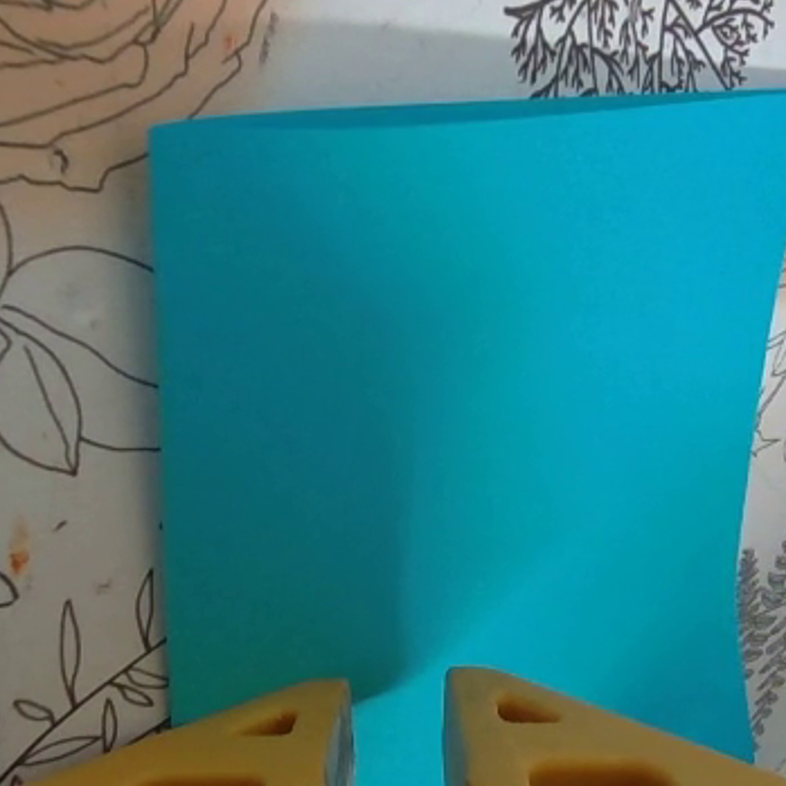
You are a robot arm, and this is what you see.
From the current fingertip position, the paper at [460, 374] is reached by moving 0.006 metres to the right, 0.035 metres up and 0.010 metres forward.
